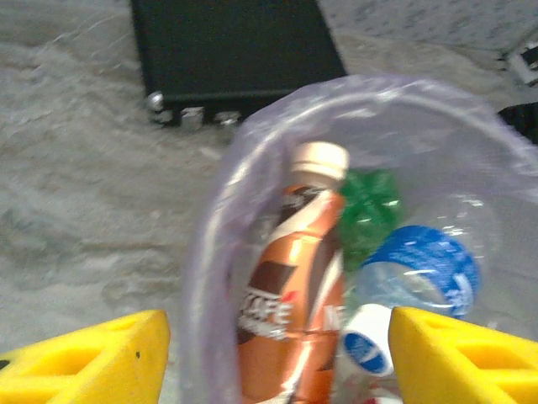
Am I, at my fingertips, closer than 7.2cm to the bag at (210, 252)?
A. Yes B. No
A
Quick one: lateral offset from the jaws to the orange-brown coffee bottle at (290, 311)?
Right 0.7cm
Tell me whether the jaws would still fall short of the orange-brown coffee bottle at (290, 311) once pushed 10cm along their axis.
A. Yes B. No
B
